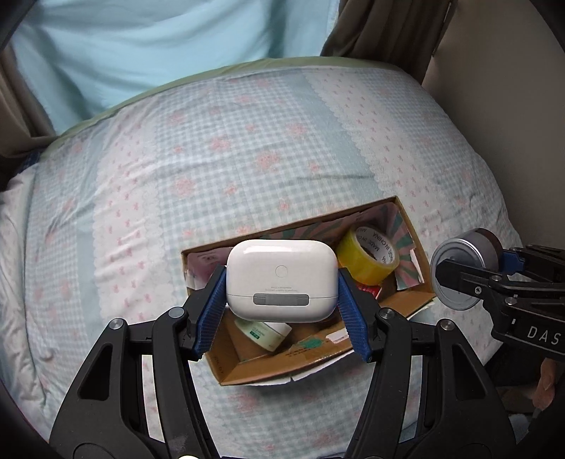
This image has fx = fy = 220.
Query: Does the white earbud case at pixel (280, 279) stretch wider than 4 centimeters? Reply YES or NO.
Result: YES.
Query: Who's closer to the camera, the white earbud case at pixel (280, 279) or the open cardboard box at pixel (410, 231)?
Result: white earbud case
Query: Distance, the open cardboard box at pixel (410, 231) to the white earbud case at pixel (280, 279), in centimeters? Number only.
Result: 26.0
